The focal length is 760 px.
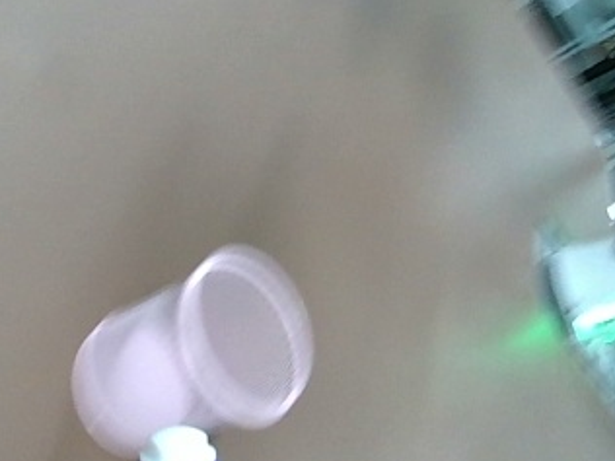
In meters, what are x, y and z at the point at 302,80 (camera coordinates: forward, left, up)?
(0.766, 0.007, 0.148)

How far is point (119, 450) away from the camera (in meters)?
0.41

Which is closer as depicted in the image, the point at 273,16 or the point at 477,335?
the point at 273,16

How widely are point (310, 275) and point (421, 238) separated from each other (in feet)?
0.75

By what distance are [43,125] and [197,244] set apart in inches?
5.41

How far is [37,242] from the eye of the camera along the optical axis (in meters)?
0.43

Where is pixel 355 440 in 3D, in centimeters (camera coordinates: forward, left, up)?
(59.7, -3.7, -16.7)

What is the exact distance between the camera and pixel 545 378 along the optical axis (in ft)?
3.11

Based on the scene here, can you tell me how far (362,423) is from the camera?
0.61 meters

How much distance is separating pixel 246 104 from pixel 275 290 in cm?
28.6

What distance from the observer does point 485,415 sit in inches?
31.05

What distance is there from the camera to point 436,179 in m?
0.93

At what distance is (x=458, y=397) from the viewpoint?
75.6 centimetres

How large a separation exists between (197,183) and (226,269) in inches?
7.47

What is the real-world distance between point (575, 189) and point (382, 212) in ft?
2.40

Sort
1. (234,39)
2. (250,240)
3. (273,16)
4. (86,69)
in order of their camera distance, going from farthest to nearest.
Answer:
(273,16), (234,39), (250,240), (86,69)

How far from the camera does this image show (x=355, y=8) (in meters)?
0.95

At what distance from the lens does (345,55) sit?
86.8 centimetres

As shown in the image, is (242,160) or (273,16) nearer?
(242,160)

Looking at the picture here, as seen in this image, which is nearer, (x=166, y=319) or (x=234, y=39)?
(x=166, y=319)

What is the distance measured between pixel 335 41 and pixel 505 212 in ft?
1.20

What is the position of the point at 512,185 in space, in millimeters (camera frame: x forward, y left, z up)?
(1145, -296, 63)

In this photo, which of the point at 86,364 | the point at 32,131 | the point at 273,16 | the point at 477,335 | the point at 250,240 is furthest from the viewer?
the point at 477,335
